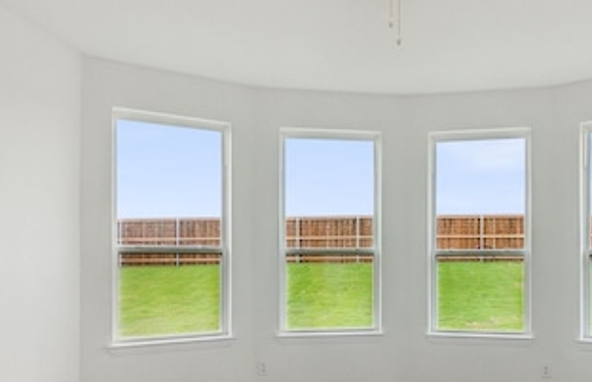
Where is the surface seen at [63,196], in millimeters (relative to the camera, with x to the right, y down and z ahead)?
(-1523, 66, 4242)

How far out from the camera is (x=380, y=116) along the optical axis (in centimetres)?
493

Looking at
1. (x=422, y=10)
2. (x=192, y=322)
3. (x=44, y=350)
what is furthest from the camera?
(x=192, y=322)

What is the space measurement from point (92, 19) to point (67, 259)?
1582 mm

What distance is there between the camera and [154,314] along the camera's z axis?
4563 mm

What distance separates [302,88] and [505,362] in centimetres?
282

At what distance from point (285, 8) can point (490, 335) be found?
2.93 m

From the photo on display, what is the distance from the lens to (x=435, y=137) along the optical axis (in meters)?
4.83

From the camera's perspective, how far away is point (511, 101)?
4577mm

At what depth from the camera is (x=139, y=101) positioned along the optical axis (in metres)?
4.61

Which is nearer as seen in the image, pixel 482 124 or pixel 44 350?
pixel 44 350

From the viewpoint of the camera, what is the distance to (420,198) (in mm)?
4764

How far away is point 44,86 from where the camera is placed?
4.10 meters

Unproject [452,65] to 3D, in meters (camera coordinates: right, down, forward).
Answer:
(1.14, -0.90, 4.08)

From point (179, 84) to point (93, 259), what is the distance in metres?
1.46

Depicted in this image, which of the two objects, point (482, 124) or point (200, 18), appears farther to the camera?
point (482, 124)

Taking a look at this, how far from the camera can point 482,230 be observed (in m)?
4.61

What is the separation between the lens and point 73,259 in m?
4.29

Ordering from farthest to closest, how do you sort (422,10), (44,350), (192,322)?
1. (192,322)
2. (44,350)
3. (422,10)

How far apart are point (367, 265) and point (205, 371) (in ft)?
5.11

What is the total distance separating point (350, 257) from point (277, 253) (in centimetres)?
61

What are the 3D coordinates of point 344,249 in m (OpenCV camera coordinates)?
(0.43, 0.51, 4.86)

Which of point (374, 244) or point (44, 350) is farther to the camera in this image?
point (374, 244)
